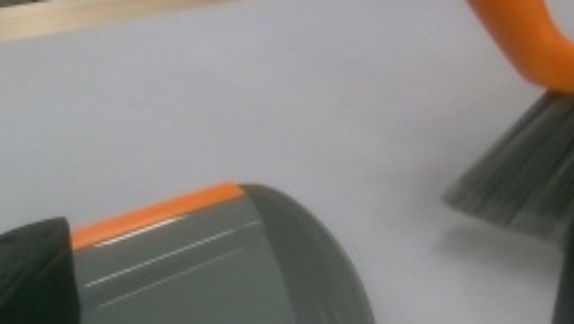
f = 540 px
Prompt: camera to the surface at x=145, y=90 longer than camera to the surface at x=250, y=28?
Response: No.

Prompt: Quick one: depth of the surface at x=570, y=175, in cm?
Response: 22.1

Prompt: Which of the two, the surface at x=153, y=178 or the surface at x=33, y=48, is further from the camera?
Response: surface at x=33, y=48

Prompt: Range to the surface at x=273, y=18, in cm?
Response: 41.1

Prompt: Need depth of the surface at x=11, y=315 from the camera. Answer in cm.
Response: 6.7

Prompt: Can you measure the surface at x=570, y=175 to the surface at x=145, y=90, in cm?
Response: 22.2

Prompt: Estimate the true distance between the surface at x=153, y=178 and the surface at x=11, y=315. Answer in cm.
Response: 19.2

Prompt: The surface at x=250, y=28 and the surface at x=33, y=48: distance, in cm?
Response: 14.6

